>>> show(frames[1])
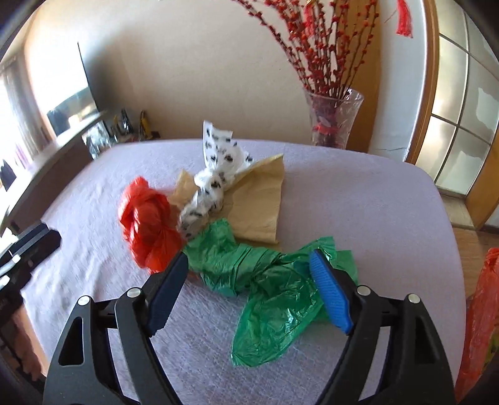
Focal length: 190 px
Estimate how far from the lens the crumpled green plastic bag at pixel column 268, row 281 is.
~11.5 cm.
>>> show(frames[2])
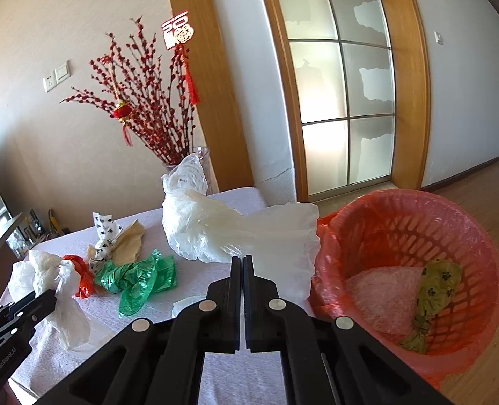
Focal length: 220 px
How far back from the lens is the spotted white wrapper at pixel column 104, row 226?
~33.2 cm.
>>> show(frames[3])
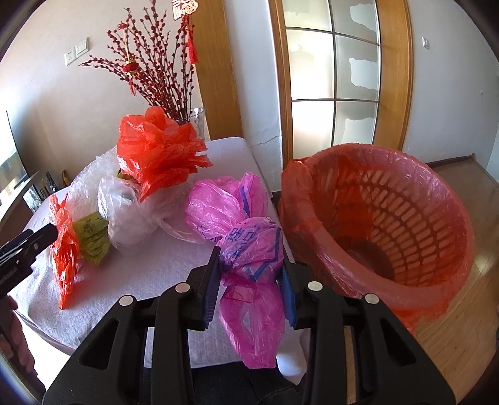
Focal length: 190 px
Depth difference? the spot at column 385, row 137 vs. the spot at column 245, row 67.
~51.5 cm.
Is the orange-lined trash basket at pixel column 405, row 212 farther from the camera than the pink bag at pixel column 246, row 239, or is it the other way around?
The orange-lined trash basket.
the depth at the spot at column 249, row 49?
~65.4 cm.
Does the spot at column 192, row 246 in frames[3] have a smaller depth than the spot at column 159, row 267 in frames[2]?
Yes.
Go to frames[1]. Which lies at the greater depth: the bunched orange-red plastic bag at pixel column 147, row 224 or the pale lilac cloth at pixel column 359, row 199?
The pale lilac cloth.
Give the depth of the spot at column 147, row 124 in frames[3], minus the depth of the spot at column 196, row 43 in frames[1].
-38.3 cm.
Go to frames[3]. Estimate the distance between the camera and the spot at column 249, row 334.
~8.8 cm.
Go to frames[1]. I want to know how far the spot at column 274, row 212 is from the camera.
~16.9 cm.
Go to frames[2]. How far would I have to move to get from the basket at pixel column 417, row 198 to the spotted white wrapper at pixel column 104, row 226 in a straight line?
~55.0 cm.
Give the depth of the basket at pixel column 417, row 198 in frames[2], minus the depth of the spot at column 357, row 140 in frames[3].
-110.8 cm.
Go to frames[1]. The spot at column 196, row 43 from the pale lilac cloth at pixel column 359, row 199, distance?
~83.1 cm.
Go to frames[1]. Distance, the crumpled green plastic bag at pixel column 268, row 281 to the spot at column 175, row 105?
~97.9 cm.
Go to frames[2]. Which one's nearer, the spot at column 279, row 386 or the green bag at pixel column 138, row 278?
The spot at column 279, row 386.
